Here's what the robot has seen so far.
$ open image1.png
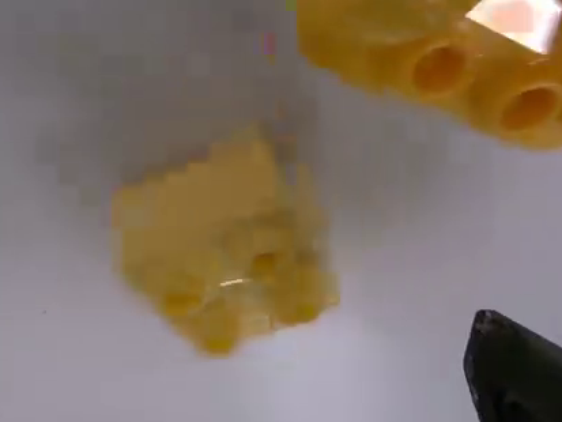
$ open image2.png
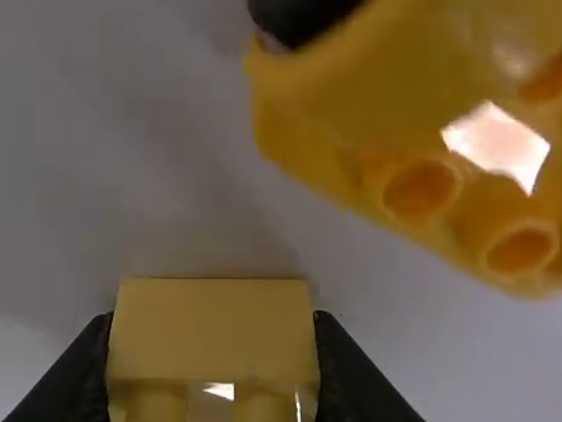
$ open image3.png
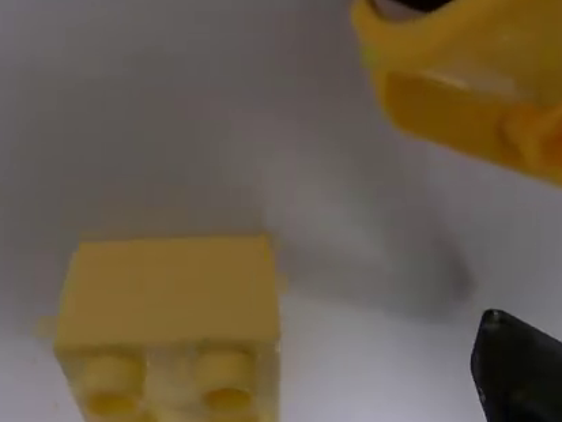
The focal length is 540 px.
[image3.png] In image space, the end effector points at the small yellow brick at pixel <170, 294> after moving up.
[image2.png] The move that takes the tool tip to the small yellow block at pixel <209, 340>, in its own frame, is 0.0 inches to the left, 0.5 inches up and 0.4 inches back.
